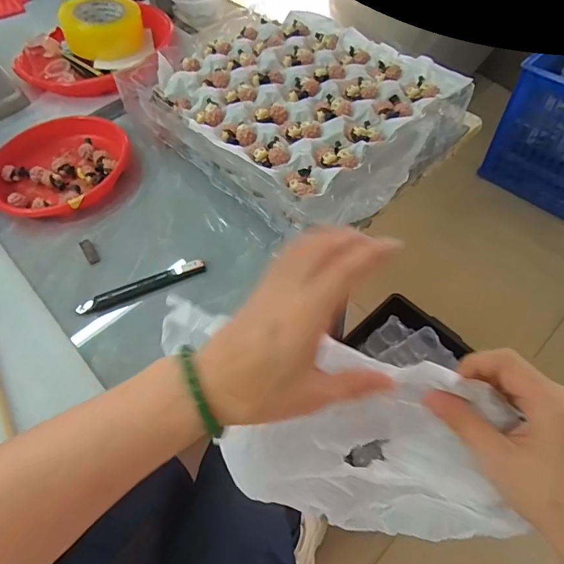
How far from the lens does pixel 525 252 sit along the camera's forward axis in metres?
1.73

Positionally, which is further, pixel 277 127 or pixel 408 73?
pixel 408 73

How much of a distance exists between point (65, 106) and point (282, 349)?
63.7 centimetres

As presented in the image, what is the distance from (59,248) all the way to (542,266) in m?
1.79

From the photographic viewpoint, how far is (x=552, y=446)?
0.714ft

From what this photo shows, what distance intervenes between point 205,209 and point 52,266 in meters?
0.18

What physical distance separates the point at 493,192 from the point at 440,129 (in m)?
1.50

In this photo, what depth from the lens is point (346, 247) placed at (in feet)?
0.78

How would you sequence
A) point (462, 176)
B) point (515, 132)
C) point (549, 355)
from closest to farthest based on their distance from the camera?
point (549, 355) < point (515, 132) < point (462, 176)

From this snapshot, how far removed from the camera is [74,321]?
427 millimetres

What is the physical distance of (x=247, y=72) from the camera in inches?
19.68

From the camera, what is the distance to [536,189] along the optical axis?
1.56 metres

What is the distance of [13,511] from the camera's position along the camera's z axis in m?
0.21

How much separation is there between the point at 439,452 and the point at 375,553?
0.87 metres

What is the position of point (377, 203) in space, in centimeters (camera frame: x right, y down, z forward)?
(10.1, -8.3, 43.6)

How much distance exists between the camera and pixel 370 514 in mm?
301

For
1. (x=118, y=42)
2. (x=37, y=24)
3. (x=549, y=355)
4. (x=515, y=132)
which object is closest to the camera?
(x=118, y=42)

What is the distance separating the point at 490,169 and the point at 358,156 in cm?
145.1

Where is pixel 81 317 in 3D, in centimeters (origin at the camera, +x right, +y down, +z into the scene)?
(-20.8, 3.7, 42.9)

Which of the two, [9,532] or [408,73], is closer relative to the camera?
[9,532]

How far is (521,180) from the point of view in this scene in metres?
1.58

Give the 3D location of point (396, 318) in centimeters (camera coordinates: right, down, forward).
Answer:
(31.5, 10.2, 114.0)

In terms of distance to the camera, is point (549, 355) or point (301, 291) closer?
point (301, 291)
